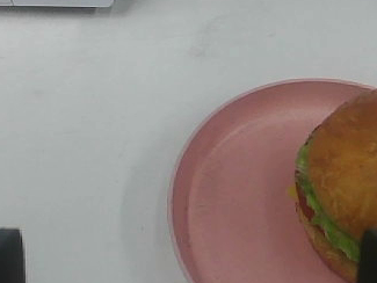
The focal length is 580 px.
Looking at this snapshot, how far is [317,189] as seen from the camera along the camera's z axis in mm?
344

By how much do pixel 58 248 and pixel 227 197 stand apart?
12.2cm

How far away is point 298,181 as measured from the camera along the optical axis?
0.365 meters

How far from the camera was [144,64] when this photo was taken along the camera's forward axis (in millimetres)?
501

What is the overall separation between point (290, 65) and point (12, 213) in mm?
254

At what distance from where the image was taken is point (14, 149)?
451mm

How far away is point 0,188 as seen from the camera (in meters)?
0.430

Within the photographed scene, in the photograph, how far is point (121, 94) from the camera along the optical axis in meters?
0.481

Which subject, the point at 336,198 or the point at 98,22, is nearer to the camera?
the point at 336,198

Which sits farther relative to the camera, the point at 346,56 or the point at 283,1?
the point at 283,1

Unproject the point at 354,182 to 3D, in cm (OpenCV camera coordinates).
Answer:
(9.2, 2.3, 32.3)

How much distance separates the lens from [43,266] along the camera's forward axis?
1.286 feet

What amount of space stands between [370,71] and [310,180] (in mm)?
176

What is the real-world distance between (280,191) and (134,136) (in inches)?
4.81

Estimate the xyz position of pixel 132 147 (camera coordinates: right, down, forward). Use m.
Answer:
(-0.043, 0.005, 0.447)

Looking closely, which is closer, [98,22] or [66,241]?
[66,241]

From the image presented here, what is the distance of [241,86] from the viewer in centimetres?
48.1
